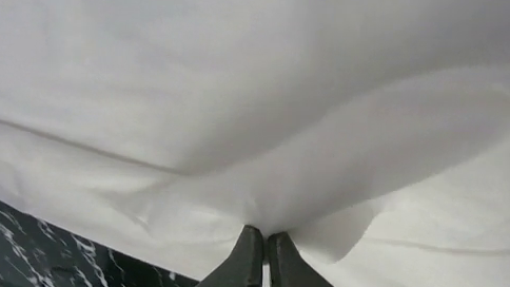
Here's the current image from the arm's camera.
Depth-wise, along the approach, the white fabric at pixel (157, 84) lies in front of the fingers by 4.2 in.
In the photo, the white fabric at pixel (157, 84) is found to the left of the gripper.
